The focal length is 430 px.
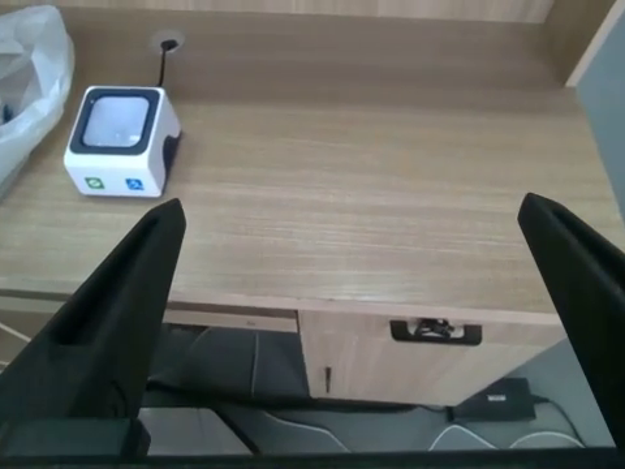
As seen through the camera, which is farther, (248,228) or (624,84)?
(624,84)

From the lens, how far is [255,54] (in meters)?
0.60

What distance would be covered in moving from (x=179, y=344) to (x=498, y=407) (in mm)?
826

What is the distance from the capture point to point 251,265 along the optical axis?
43.7 centimetres

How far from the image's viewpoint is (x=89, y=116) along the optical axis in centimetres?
46.2

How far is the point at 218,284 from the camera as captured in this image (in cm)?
42.8

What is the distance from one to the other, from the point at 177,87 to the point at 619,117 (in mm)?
1649

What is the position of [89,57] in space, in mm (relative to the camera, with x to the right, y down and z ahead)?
(-315, -250, 595)

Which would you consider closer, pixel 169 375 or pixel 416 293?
pixel 416 293

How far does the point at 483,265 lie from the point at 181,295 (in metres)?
0.31

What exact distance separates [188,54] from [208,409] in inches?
31.66

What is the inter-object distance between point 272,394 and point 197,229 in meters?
0.70

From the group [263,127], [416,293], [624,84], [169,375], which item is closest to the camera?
[416,293]

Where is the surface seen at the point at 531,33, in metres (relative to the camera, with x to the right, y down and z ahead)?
(0.330, -0.303, 0.625)

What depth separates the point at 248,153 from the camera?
509 millimetres

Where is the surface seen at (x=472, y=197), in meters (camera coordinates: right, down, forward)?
(0.182, -0.043, 0.480)

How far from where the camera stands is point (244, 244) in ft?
1.47

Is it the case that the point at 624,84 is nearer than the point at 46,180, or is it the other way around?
the point at 46,180

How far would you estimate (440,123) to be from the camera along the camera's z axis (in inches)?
21.02

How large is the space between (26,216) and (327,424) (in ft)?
2.79

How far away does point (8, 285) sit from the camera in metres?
0.44

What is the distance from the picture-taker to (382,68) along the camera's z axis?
585 mm

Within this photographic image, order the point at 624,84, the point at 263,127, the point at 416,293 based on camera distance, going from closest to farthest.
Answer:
the point at 416,293 < the point at 263,127 < the point at 624,84
